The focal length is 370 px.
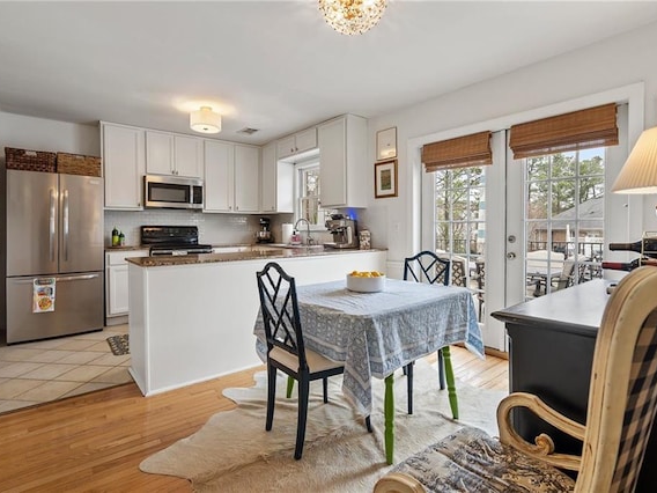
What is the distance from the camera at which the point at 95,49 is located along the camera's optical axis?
2671 millimetres

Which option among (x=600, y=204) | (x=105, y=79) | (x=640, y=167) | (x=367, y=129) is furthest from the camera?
(x=367, y=129)

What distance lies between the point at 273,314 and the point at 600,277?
2.35 metres

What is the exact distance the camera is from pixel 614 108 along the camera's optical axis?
8.05 feet

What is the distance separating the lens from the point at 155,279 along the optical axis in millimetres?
2581

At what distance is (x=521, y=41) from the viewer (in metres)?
2.52

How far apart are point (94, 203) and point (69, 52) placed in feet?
5.91

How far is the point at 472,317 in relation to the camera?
2.24m

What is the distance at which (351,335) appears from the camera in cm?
167

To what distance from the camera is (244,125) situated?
180 inches

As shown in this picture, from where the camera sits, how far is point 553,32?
2.41 metres

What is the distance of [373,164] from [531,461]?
3569 millimetres

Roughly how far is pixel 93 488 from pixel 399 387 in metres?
1.83

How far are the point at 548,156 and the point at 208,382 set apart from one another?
3151 millimetres

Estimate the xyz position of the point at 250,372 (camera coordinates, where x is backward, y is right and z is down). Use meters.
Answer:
(-3.00, -0.62, 1.00)

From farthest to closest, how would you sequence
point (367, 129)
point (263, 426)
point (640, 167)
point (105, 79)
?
1. point (367, 129)
2. point (105, 79)
3. point (263, 426)
4. point (640, 167)

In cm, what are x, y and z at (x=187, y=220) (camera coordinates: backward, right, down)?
(-545, -203, -38)

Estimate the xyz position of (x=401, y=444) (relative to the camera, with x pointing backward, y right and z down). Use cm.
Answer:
(-194, 38, 103)

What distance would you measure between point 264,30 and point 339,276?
2.12 metres

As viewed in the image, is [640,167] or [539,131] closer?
[640,167]

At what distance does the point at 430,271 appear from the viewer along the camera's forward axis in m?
3.81

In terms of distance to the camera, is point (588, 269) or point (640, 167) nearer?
point (640, 167)

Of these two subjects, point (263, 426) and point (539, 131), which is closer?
point (263, 426)
